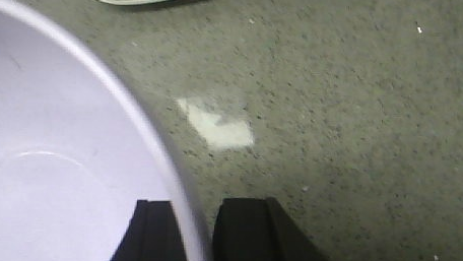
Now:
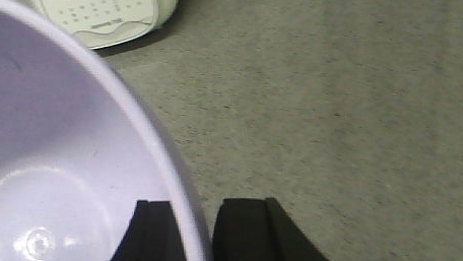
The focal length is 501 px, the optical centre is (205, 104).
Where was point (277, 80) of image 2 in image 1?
[434, 112]
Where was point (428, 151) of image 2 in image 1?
out of view
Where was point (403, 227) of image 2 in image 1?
out of view
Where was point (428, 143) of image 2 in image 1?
out of view
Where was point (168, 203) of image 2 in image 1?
on the gripper
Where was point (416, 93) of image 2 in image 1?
out of view
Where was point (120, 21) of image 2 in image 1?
out of view
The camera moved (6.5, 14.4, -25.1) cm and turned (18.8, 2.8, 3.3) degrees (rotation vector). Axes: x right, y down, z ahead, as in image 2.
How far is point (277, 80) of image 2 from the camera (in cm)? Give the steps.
Match in image 1: (434, 112)
Lens distortion: small
With the camera's turn undone = (434, 112) rotated by (-18.8, -2.8, -3.3) degrees = (422, 268)
Parallax in y = 268 − 80 = 188 px
Pixels from centre = 268 − 104 = 164 px
Depth = (focal length × move down − pixels from centre × move ahead) ÷ parallax = (501 × 14.4 − 164 × (-25.1)) ÷ 188 = (7214.4 − (-4116.4)) ÷ 188 = 11330.8 ÷ 188 = 60.3 cm
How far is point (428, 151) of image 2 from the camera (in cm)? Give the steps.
Match in image 1: out of view, so can't triangulate
Estimated depth ≈ 47.4 cm
